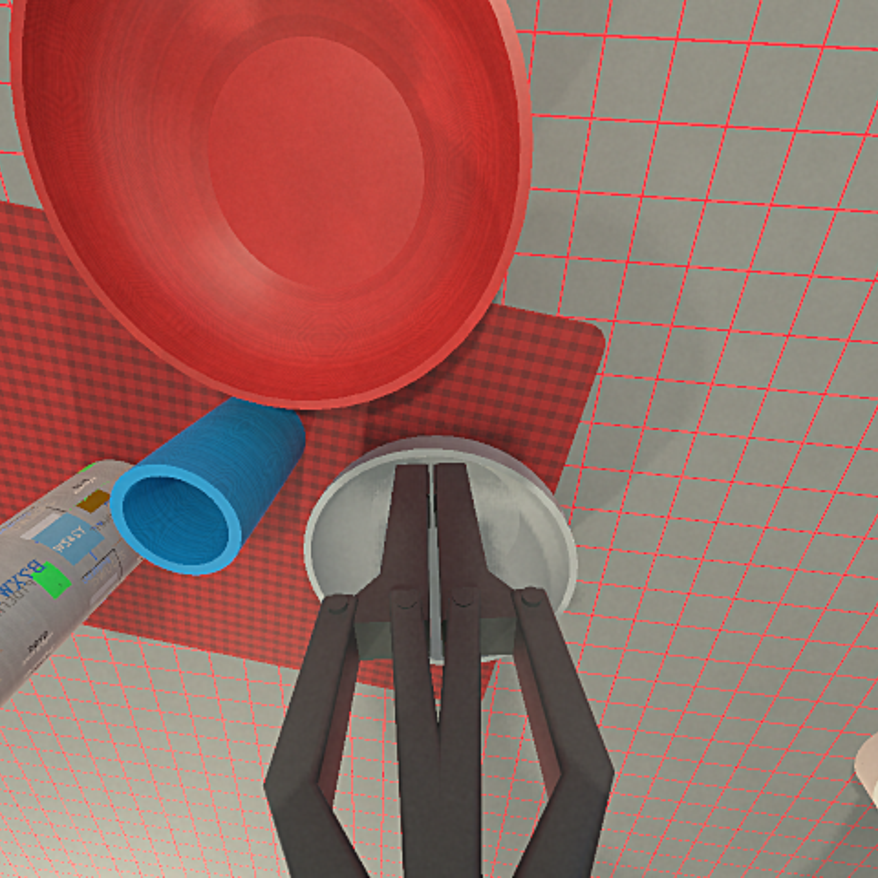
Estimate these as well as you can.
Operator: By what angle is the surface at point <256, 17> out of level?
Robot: 31 degrees.
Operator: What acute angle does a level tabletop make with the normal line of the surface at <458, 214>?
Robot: 52 degrees.
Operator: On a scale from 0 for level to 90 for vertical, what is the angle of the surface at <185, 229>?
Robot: 37 degrees.
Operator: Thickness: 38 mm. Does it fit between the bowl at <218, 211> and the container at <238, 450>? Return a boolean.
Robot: False
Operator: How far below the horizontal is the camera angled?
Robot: 63 degrees.
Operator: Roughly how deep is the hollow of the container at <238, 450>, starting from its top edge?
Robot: 72 mm.
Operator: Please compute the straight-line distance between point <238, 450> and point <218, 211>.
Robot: 95 mm.
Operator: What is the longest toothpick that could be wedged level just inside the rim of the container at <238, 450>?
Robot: 39 mm.
